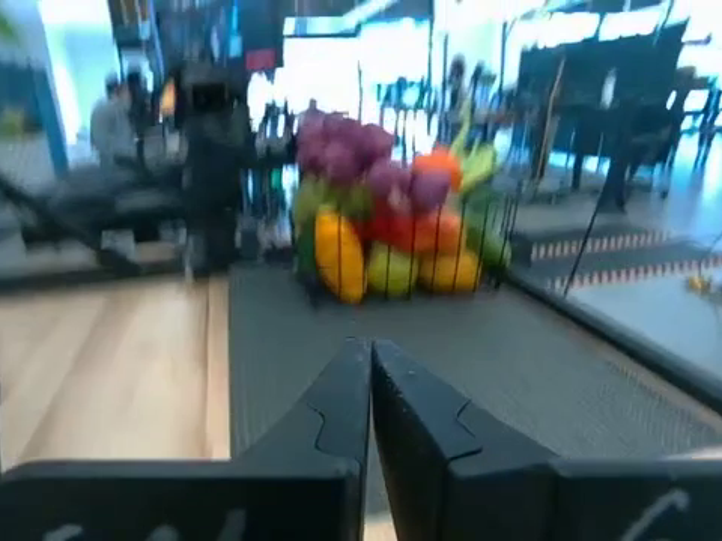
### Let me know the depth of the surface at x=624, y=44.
It's 423.9 cm away.

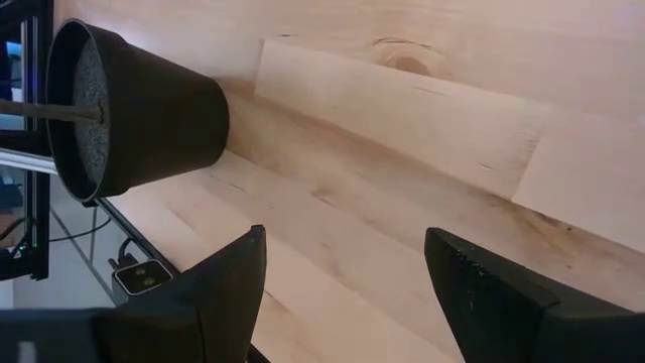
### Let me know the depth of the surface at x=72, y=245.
It's 56.5 cm away.

